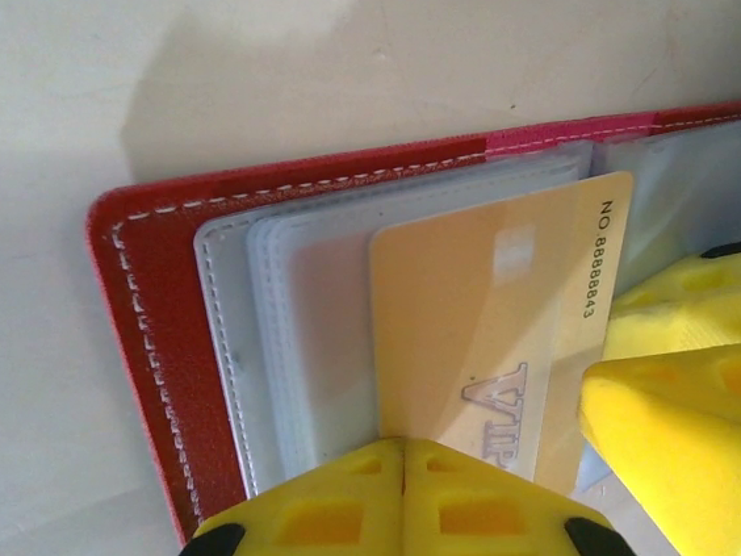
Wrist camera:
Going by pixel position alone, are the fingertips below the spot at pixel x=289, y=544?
No.

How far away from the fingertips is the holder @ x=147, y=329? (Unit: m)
Roughly 0.051 m.

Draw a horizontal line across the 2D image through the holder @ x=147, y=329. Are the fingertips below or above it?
Below.

